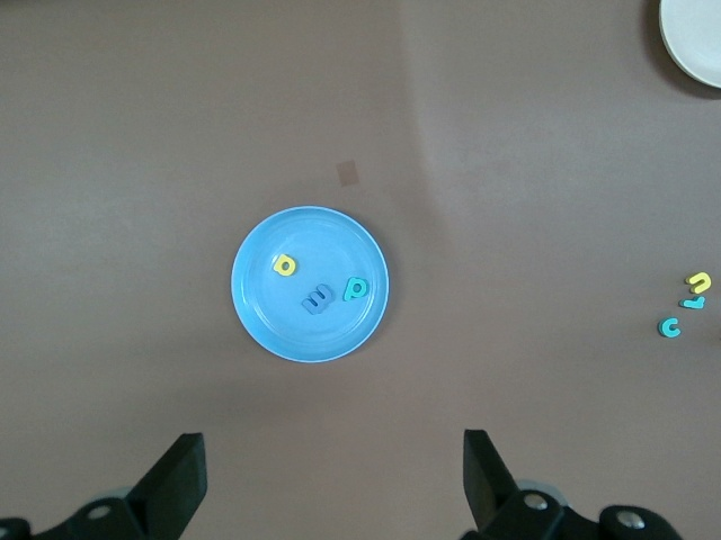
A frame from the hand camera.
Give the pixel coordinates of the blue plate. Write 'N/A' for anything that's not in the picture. (270, 327)
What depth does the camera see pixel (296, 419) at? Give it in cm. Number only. 58.7
